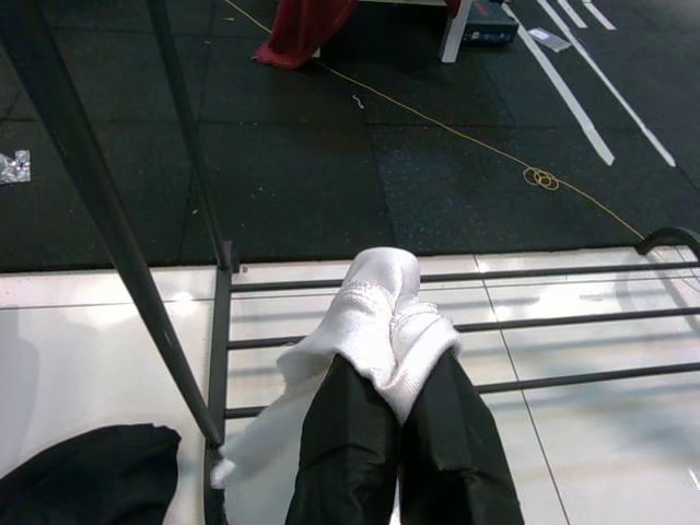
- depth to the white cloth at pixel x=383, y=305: 9.1 centimetres
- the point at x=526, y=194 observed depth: 111.2 centimetres
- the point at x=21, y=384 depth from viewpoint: 72.6 centimetres
